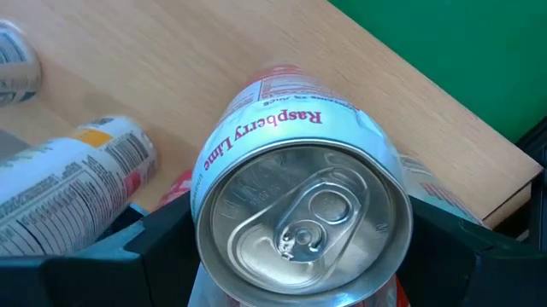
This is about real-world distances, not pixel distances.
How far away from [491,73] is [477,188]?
0.089 meters

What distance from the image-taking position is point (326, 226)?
71 millimetres

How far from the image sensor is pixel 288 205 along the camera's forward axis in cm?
7.0

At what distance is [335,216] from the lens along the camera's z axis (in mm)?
70

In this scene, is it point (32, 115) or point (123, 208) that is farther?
point (32, 115)

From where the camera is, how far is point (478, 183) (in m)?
0.200

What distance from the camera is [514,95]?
8.53 inches

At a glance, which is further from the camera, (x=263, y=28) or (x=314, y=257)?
(x=263, y=28)

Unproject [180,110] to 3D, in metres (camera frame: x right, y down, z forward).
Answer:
(-0.063, -0.030, 0.190)

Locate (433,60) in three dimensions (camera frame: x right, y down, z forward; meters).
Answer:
(0.123, -0.072, 0.210)

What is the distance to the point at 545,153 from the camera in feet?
0.689

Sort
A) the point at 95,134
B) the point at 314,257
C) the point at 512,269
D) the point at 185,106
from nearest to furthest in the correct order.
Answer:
the point at 512,269 → the point at 314,257 → the point at 95,134 → the point at 185,106

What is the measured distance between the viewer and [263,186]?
0.069 metres

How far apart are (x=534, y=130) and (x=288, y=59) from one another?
8.40 inches

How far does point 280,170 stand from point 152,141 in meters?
0.159

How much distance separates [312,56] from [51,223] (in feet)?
0.519

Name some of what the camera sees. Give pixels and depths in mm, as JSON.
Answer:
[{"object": "upright raspberry-lime can", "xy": [301, 217], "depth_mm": 70}]

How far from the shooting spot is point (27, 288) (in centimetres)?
3.4
